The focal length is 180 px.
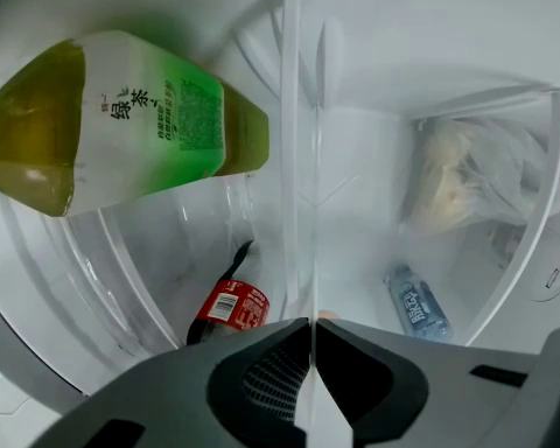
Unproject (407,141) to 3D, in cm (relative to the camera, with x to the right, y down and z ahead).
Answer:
(24.0, -16.6, 27.0)

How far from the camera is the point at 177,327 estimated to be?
31.6 centimetres

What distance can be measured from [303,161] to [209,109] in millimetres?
243

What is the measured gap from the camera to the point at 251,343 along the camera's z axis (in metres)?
0.07

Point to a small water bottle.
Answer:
(417,303)

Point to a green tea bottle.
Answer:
[119, 127]

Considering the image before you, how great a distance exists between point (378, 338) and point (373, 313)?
32.4 cm

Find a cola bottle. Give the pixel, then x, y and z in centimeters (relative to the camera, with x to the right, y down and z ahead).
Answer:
[229, 306], at (-7.5, 11.6, 23.8)

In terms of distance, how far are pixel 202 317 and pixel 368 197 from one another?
1.194 feet

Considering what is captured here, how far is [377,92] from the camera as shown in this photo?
18.5 centimetres

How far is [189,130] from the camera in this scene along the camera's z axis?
9.4 cm

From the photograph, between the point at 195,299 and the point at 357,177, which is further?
the point at 195,299

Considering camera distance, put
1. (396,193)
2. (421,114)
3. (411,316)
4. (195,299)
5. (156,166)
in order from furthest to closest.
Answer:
1. (195,299)
2. (396,193)
3. (411,316)
4. (421,114)
5. (156,166)

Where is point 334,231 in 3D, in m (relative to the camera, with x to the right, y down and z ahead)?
(0.121, 0.017, 0.383)

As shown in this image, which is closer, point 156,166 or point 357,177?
point 156,166

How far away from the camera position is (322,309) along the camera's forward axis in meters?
0.35

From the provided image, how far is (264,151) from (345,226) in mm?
238

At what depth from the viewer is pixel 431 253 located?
0.34 m

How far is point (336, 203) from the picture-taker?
356mm

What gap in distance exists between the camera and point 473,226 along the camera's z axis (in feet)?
0.86
